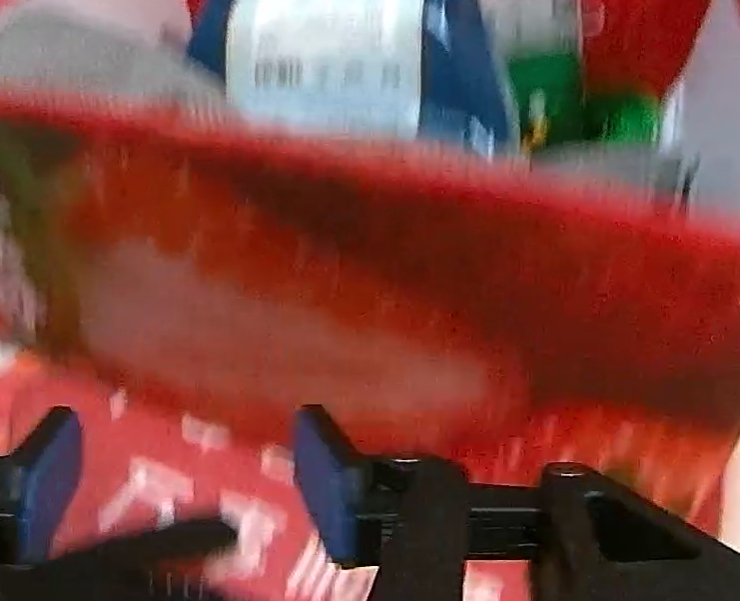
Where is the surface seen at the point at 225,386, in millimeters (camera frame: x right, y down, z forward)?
(-47, 29, 242)

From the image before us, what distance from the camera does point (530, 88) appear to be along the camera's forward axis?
0.316m

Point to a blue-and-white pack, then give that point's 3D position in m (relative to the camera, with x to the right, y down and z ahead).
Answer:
[352,48], at (-0.005, -0.108, 0.312)

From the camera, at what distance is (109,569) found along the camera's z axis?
220mm

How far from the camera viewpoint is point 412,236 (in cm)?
17.0

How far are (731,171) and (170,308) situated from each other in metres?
0.183

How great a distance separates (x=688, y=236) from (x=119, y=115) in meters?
0.140

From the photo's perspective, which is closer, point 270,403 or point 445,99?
point 270,403

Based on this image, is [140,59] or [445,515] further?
[140,59]

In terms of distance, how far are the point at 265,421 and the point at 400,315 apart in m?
0.081

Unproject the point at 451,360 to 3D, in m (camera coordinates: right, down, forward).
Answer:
(0.021, 0.016, 0.192)

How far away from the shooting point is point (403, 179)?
0.529 ft

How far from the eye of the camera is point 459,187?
0.158m

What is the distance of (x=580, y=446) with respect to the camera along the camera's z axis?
195mm

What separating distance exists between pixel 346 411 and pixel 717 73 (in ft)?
0.643

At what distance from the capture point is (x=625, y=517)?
0.283ft

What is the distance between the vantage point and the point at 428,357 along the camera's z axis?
0.195 m

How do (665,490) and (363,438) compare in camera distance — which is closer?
(665,490)
